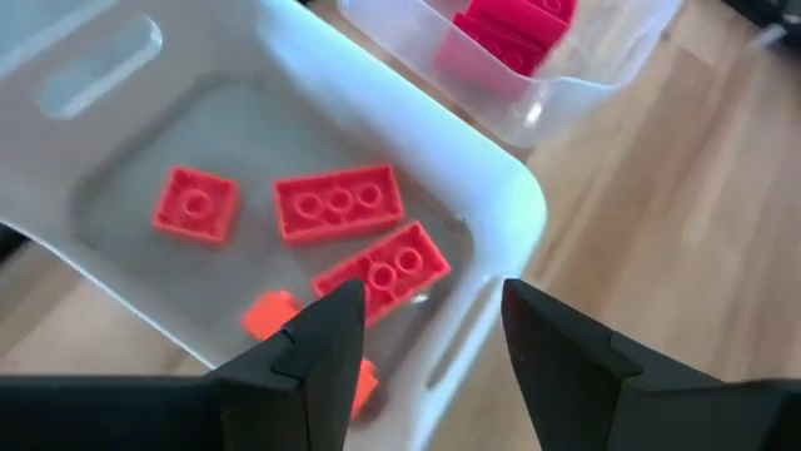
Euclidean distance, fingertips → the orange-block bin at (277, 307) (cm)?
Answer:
approx. 9.8cm
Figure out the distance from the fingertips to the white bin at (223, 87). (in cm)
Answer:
approx. 20.1cm
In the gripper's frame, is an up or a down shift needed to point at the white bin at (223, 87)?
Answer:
up
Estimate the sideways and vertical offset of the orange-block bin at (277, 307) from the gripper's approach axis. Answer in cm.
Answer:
left 6.7cm / down 3.9cm
